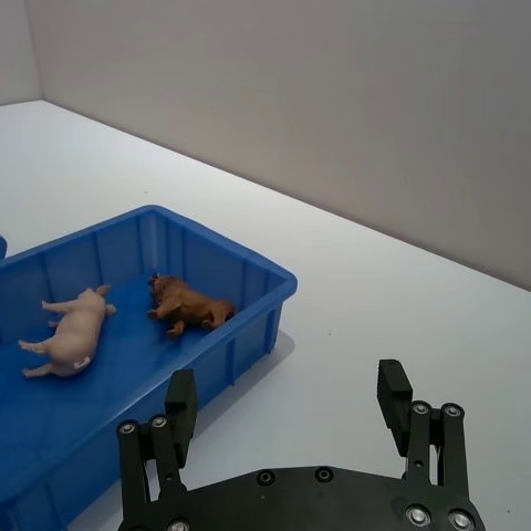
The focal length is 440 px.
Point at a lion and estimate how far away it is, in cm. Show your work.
Position in the image: (187, 305)
Edges: (174, 337), (195, 289)
Apparent size = √((195 - 174)² + (337 - 289)²) = 52 px
True size ≈ 4.6 cm
Depth = focal length · true size / apparent size = 440 · 4.6 / 52 = 38.9 cm
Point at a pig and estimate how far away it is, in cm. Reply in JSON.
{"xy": [72, 332], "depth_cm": 32.8}
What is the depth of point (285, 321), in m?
0.41
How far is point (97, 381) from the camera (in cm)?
33.0
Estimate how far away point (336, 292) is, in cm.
45.7
